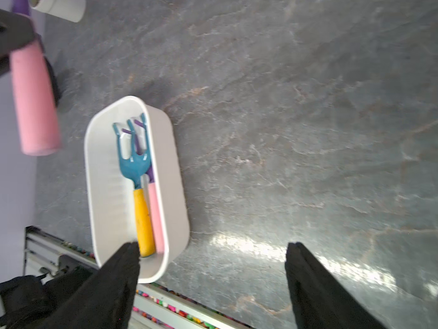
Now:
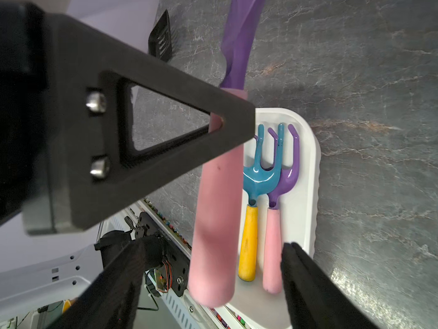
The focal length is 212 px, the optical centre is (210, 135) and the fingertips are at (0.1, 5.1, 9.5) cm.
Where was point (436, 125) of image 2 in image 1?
[222, 76]
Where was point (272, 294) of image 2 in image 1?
[162, 253]
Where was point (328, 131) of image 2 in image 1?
[174, 106]
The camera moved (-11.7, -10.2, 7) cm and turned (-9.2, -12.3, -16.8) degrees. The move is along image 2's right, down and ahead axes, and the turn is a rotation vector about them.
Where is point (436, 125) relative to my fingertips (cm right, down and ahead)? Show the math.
Same point in image 1: (222, 76)
Lens distortion: small
Without the rotation = (222, 76) rotated by (9.2, 12.3, 16.8) degrees = (295, 48)
Disparity in x = 295 - 436 = -141 px
Pixels from centre = 295 - 210 = 85 px
Depth = (focal length * move right - pixels from centre * move ahead) / disparity = (212 * (-11.7) - 85 * 7) / (-141) = (-2480.4 - 595) / (-141) = -3075.4 / (-141) = 21.8 cm
Right of the camera = (x - centre x) * depth / focal length = (436 - 210) * 21.8 / 212 = 23.2 cm
Down from the camera = (y - centre y) * depth / focal length = (125 - 135) * 21.8 / 212 = -1.0 cm
Offset = (right, down, depth) - fingertips = (23.2, -1.0, 21.8) - (0.1, 5.1, 9.5) = (23.1, -6.1, 12.3) cm
Between the fingers? no
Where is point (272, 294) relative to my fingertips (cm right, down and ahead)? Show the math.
Same point in image 1: (162, 253)
Lens distortion: small
Without the rotation = (162, 253) rotated by (9.2, 12.3, 16.8) degrees = (185, 198)
Disparity in y = 198 - 294 = -96 px
Pixels from centre = 198 - 135 = 63 px
Depth = (focal length * move down - pixels from centre * move ahead) / disparity = (212 * (-10.2) - 63 * 7) / (-96) = (-2162.4 - 441) / (-96) = -2603.4 / (-96) = 27.1 cm
Right of the camera ~ 7.9 cm
Down from the camera ~ 18.9 cm
Offset = (right, down, depth) - fingertips = (7.9, 18.9, 27.1) - (0.1, 5.1, 9.5) = (7.8, 13.8, 17.6) cm
Between the fingers? no
